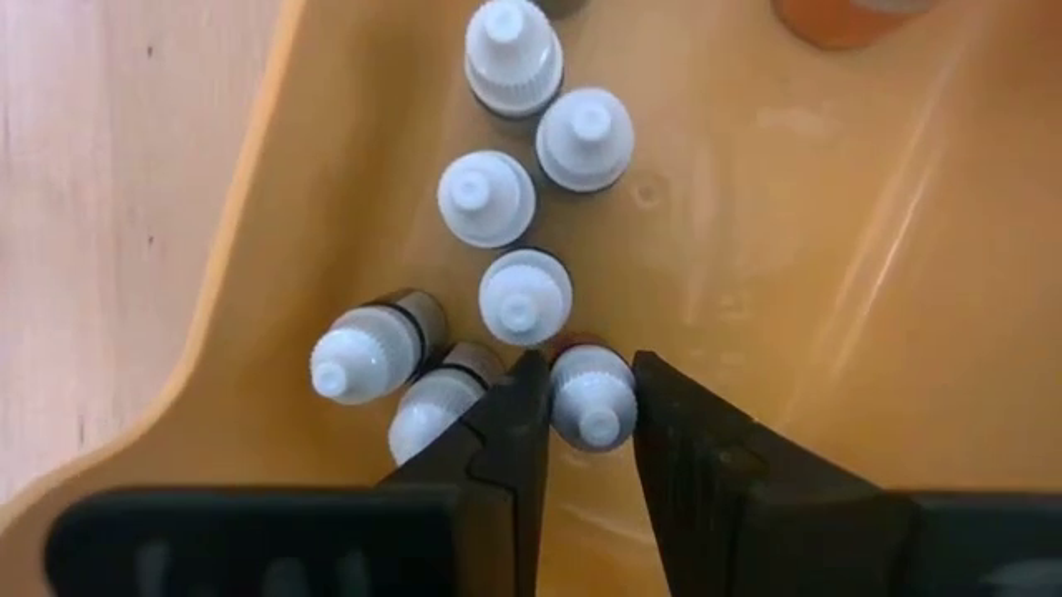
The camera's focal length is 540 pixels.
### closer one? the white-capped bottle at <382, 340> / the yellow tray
white-capped bottle

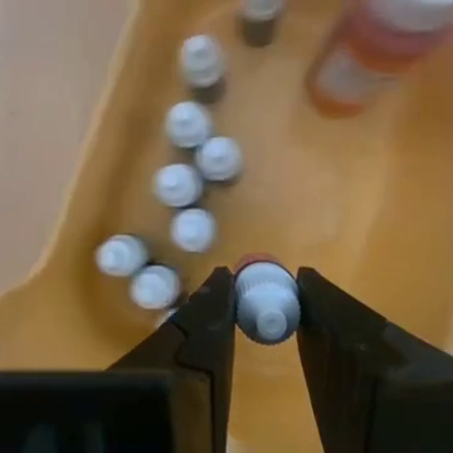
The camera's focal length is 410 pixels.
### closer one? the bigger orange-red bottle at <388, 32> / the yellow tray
bigger orange-red bottle

